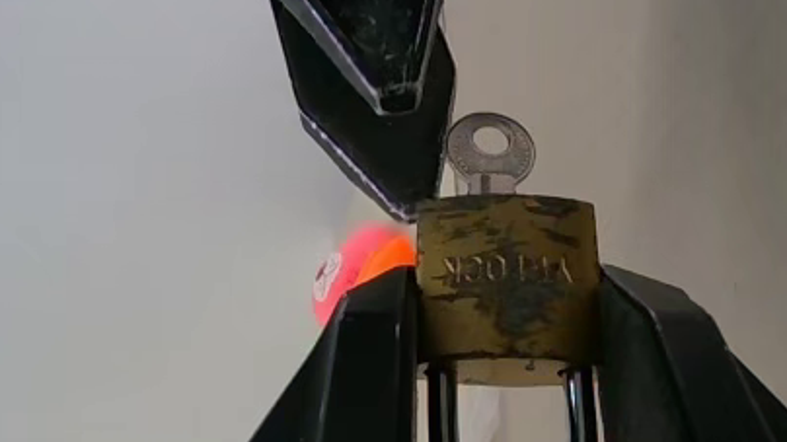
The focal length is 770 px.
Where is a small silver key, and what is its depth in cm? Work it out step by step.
Location: (486, 172)
Edges: (447, 153), (534, 153)
Apparent span = 534 - 447 = 87 px
Physical span ≈ 1.3 cm
Distance = focal length * physical span / apparent span = 770 * 1.3 / 87 = 11.5 cm
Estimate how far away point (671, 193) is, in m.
0.226
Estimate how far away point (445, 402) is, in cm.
9.8
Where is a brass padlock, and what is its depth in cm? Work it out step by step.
Location: (507, 259)
Edges: (421, 290), (597, 290)
Apparent span = 597 - 421 = 176 px
Physical span ≈ 2.3 cm
Distance = focal length * physical span / apparent span = 770 * 2.3 / 176 = 10.1 cm
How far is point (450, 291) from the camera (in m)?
0.096
